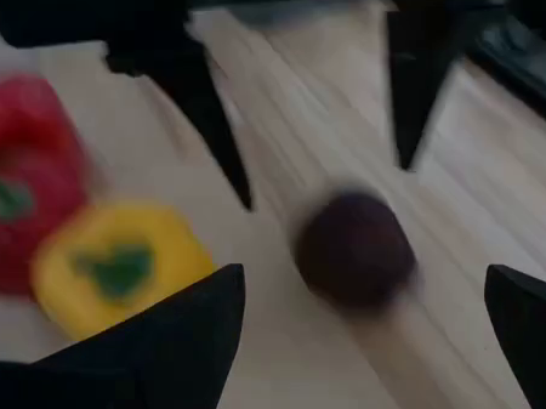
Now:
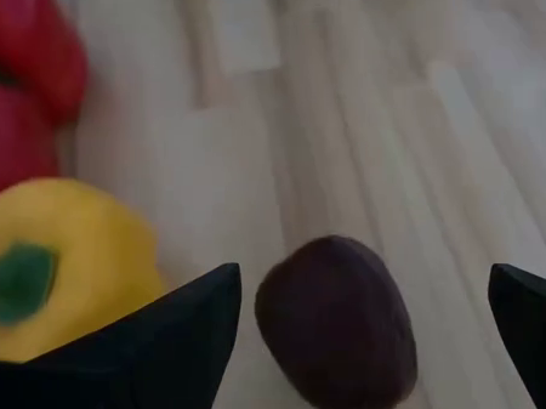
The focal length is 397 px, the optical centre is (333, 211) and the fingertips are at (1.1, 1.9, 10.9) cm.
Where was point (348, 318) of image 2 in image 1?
[371, 246]
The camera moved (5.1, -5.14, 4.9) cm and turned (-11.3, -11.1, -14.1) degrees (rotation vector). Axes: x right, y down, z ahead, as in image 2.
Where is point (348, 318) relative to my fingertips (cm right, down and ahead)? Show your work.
Match in image 1: (371, 246)
Lens distortion: small
Without the rotation = (371, 246) rotated by (11.3, 11.1, 14.1) degrees = (450, 186)
Parallax in y = 186 − 318 = -132 px
Pixels from centre = 186 − 211 = -25 px
Depth = (focal length × move down − pixels from centre × move ahead) ÷ parallax = (397 × (-5.14) − (-25) × 4.9) ÷ (-132) = (-2040.58 − (-122.5)) ÷ (-132) = -1918.08 ÷ (-132) = 14.5 cm
Right of the camera = (x − centre x) × depth ÷ focal length = (348 − 333) × 14.5 ÷ 397 = 0.5 cm
Down from the camera = (y − centre y) × depth ÷ focal length = (318 − 211) × 14.5 ÷ 397 = 3.9 cm
Offset = (right, down, depth) − fingertips = (0.5, 3.9, 14.5) − (1.1, 1.9, 10.9) = (-0.6, 2.0, 3.6) cm
Is that point where the fingertips would close? no
